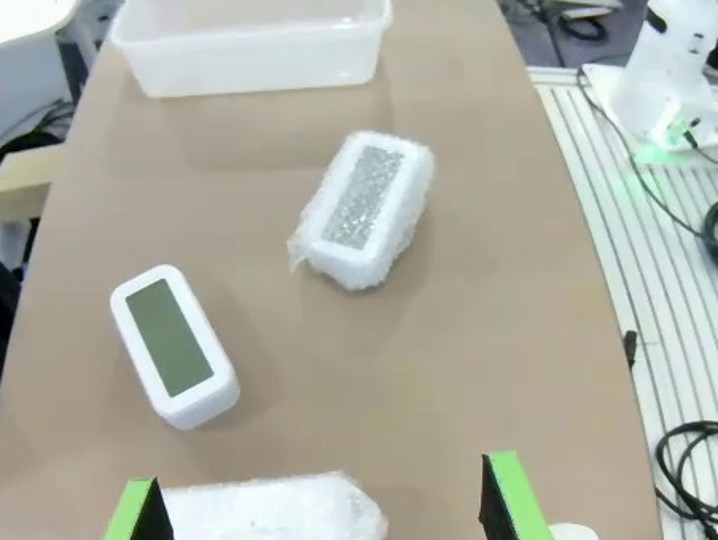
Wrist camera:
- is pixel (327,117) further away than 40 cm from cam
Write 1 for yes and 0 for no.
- 1
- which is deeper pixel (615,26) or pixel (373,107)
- Pixel (615,26) is the more distant one.
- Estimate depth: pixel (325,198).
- It's 52.7 cm away.
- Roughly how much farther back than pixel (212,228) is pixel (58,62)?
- Approximately 166.2 cm.
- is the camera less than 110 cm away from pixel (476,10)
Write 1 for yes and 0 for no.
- 1
